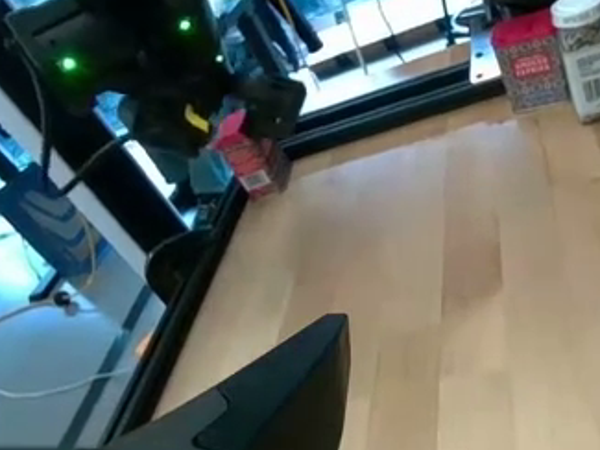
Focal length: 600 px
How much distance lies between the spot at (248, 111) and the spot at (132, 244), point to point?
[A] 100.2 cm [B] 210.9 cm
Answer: A
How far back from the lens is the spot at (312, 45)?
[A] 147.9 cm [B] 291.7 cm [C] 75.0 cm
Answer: B
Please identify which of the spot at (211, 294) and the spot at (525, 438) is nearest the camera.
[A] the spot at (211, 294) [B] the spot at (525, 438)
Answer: B
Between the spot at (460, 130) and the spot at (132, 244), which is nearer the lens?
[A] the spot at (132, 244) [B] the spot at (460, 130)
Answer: B
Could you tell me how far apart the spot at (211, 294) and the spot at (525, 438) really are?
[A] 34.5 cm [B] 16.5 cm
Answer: A
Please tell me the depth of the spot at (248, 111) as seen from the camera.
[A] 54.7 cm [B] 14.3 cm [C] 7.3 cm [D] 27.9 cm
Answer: A
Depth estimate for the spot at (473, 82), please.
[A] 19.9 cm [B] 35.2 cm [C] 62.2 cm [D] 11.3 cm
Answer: C
